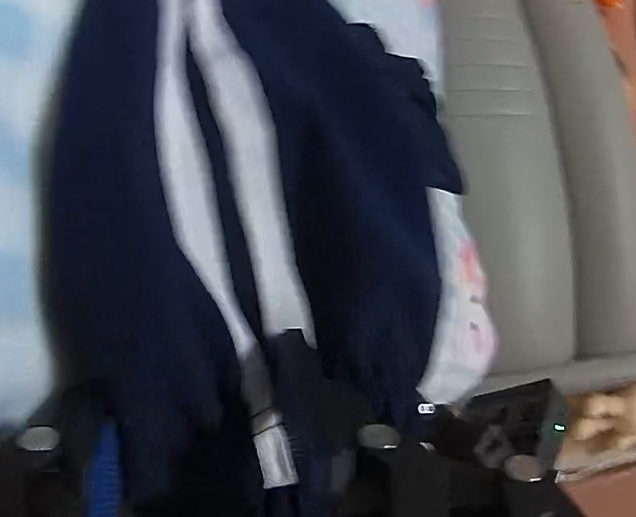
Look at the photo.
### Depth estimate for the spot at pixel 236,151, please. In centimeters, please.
13.1

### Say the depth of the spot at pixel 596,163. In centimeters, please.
90.4

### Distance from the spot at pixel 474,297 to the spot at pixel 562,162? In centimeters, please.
48.1

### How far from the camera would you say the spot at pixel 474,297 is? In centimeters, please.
64.2

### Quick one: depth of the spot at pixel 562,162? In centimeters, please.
92.6

